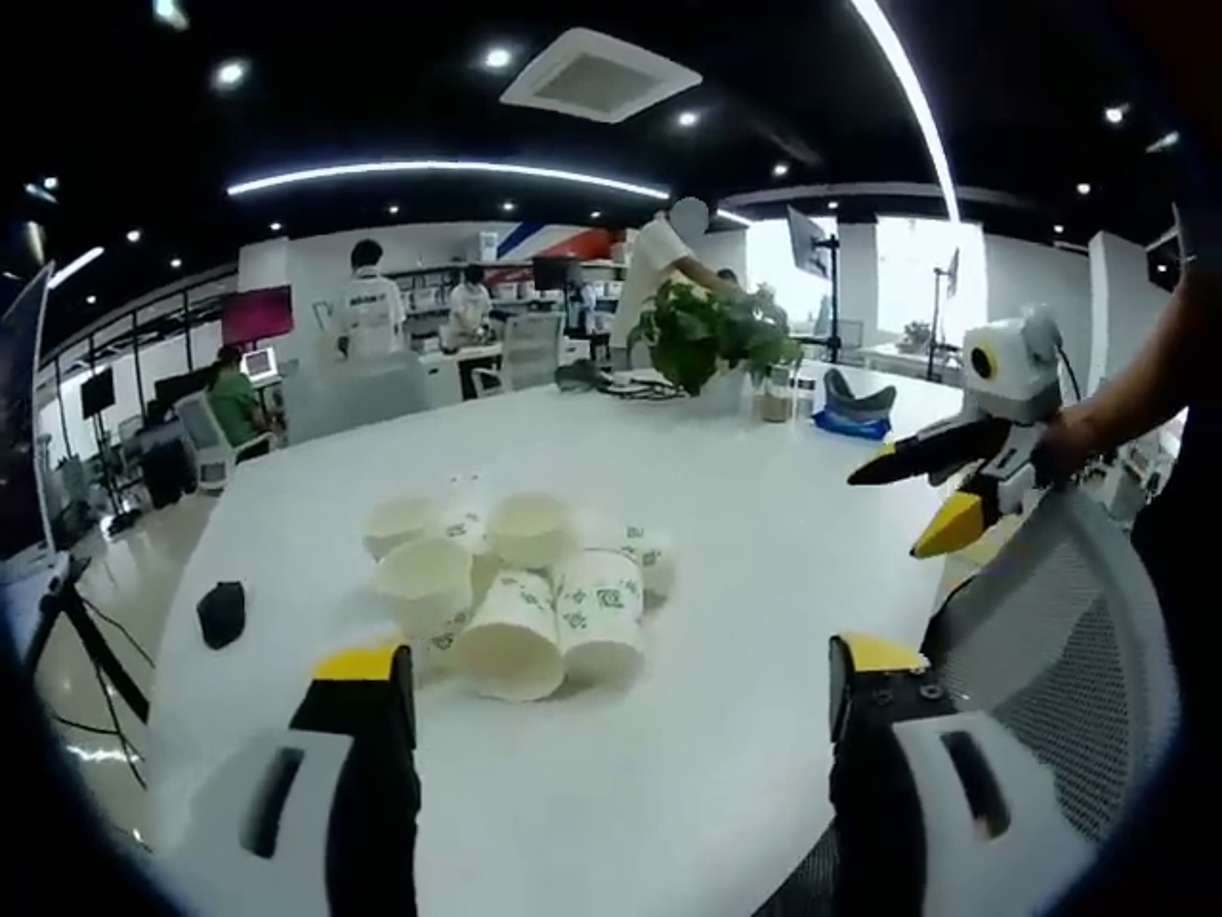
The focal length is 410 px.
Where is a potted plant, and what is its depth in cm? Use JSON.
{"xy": [701, 335], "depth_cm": 78.5}
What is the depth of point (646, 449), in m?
0.70
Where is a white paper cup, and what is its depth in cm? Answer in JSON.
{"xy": [527, 524], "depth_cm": 31.1}
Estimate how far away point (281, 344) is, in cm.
310.2
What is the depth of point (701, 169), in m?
3.91
